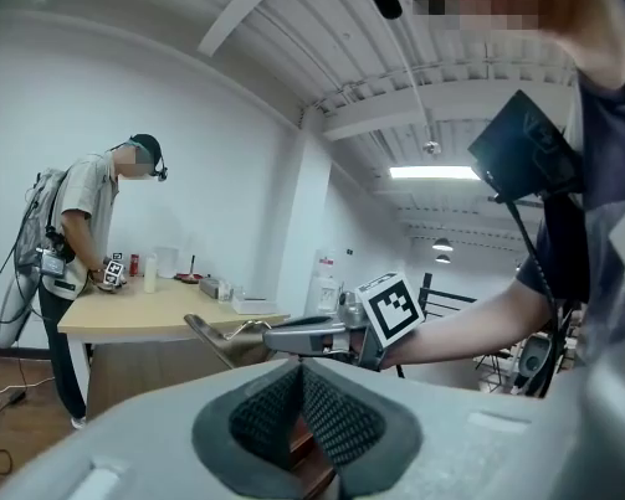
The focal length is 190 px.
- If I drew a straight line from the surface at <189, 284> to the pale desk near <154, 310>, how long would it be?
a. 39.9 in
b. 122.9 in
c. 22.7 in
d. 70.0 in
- c. 22.7 in
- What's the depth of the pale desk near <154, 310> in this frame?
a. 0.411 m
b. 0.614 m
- b. 0.614 m
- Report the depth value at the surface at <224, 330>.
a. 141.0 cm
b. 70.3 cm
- b. 70.3 cm
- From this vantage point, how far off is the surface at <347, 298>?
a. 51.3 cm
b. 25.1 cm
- b. 25.1 cm
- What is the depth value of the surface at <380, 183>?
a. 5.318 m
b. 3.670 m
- b. 3.670 m
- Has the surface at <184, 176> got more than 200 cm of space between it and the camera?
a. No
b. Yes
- a. No
